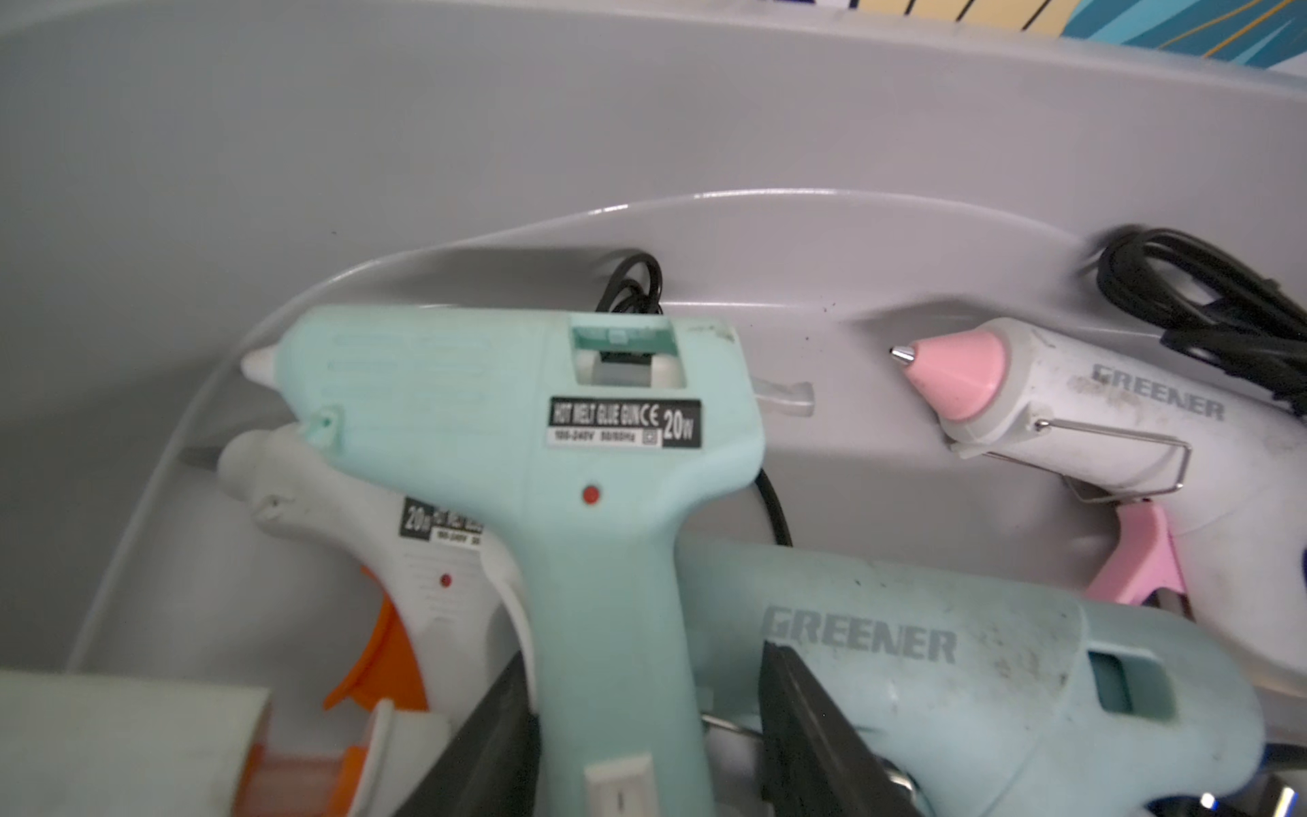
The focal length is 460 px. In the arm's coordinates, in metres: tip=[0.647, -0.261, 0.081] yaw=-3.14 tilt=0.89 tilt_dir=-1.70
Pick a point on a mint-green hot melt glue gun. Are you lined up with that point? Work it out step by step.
Mint-green hot melt glue gun: pixel (574, 427)
Going straight down, the gripper lands at: (652, 664)
Error right in the picture ≈ -0.019 m
Error up in the picture ≈ 0.037 m
Picture right, in the arm's axes = (cos(yaw), sin(yaw)) = (cos(-3.14), sin(-3.14)) = (-1.000, -0.002)
Picture up, in the arm's axes = (-sin(yaw), cos(yaw)) = (0.002, -1.000)
Move = error right × picture right + error up × picture up = -0.019 × (-1.000, -0.002) + 0.037 × (0.002, -1.000) = (0.019, -0.037) m
Target = tip + move = (0.647, -0.261) + (0.019, -0.037) = (0.666, -0.298) m
Length of the move = √(0.019² + (-0.037)²) = 0.042 m
Lined up (within 0.02 m)? 0.042 ≥ 0.02, so no
